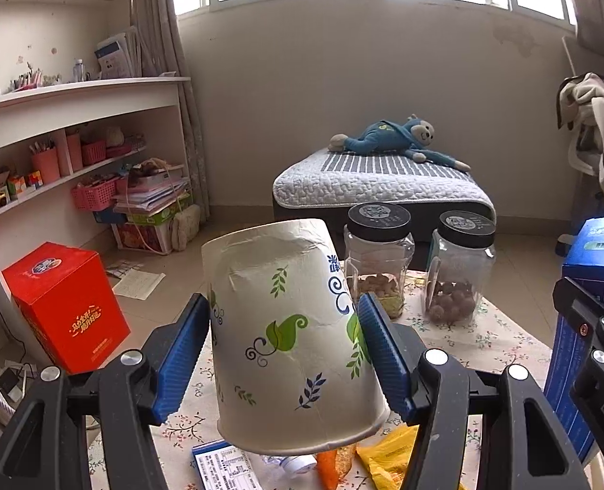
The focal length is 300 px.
[request] What's the camera's distance to the white paper cup located at 290,331, in centimeters?
[reply] 8.9 cm
[request] For this image, is the camera closer to the orange wrapper located at 328,471 or not, when compared with the red box located at 66,307?
[reply] yes
[request] How far does point 180,281 lie from the point of view of this shot, in centimeters?
[reply] 101.8 cm
